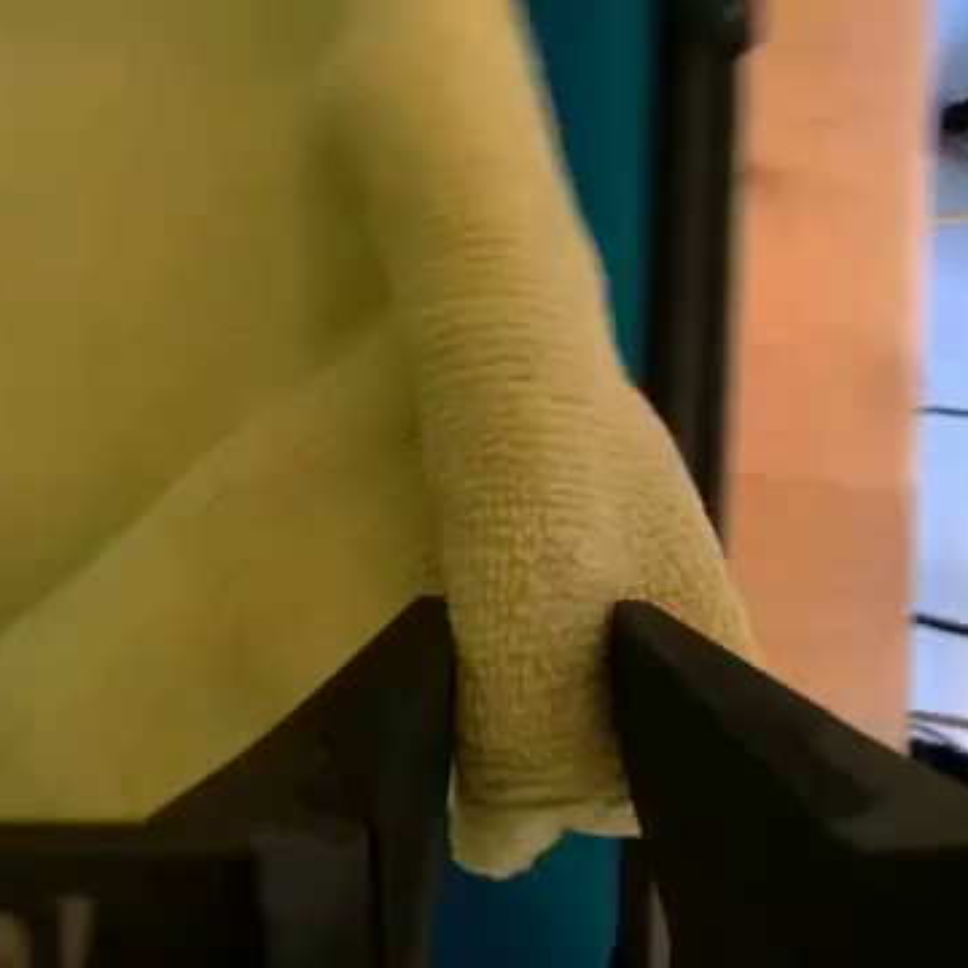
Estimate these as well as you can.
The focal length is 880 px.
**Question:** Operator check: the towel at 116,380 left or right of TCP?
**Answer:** left

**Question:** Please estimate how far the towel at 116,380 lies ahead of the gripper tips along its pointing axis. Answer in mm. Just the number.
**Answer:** 60

